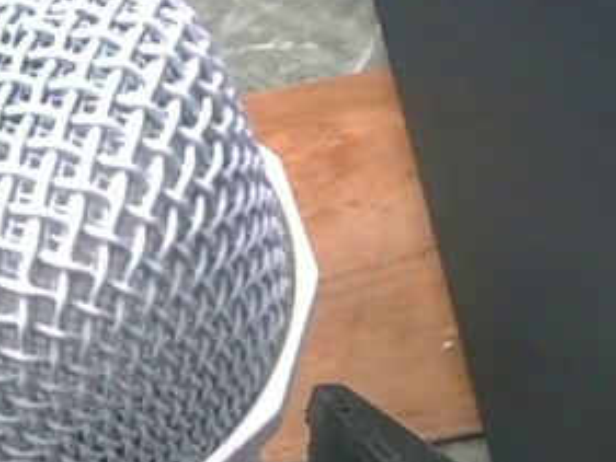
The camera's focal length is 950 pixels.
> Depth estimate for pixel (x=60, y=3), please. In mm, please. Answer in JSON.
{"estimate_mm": 74}
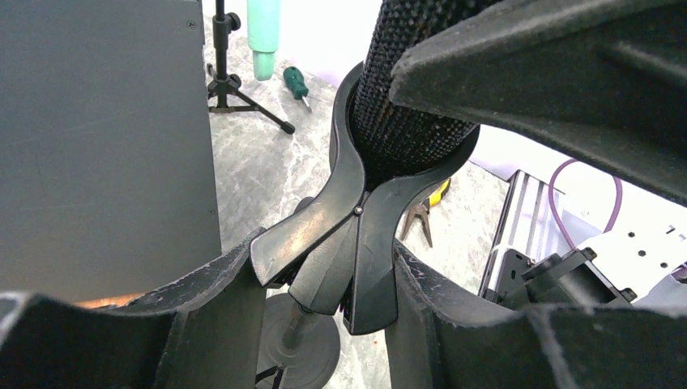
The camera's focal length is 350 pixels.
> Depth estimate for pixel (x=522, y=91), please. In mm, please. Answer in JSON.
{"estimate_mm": 66}
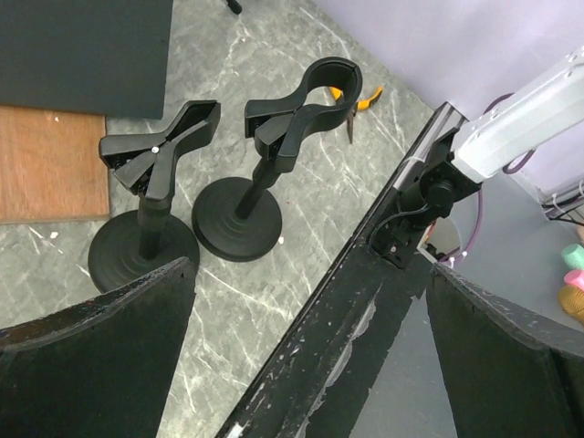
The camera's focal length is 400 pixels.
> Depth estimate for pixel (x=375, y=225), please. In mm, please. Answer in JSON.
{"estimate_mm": 562}
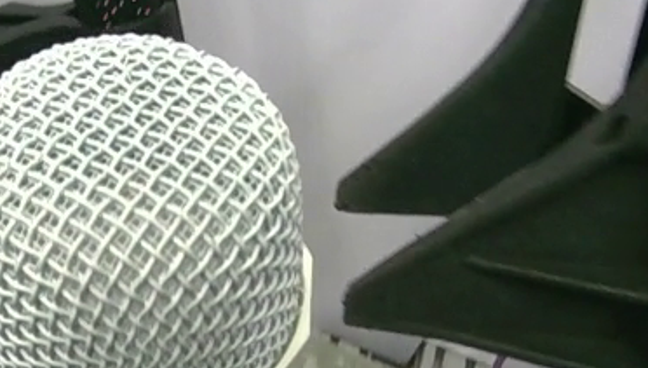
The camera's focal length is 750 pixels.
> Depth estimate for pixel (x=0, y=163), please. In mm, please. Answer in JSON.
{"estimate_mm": 75}
